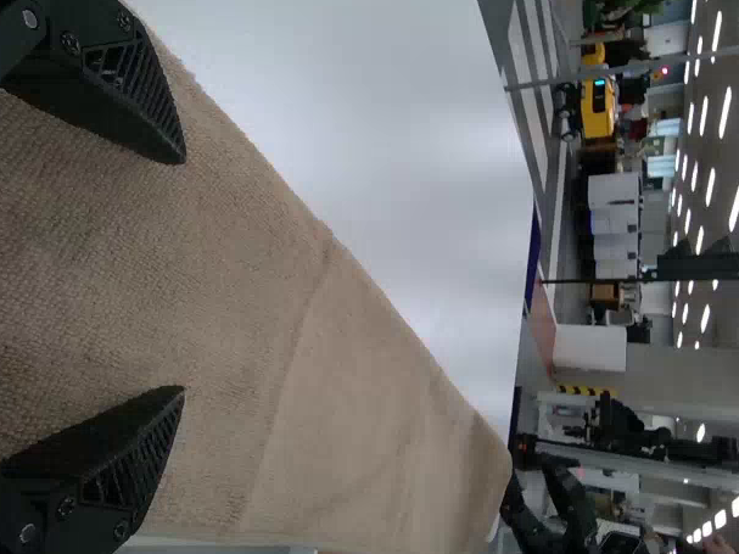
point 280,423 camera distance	0.8 ft
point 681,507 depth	22.1 ft
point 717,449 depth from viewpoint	9.1 ft
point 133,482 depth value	0.5 ft
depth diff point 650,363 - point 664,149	-4.8 ft
